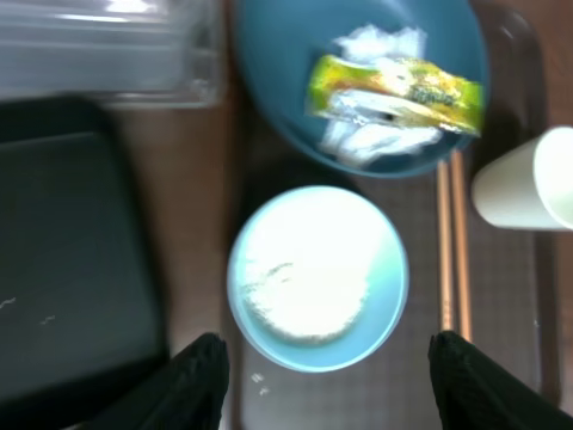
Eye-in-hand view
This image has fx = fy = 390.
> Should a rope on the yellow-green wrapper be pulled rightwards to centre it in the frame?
No.
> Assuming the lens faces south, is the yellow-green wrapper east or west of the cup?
East.
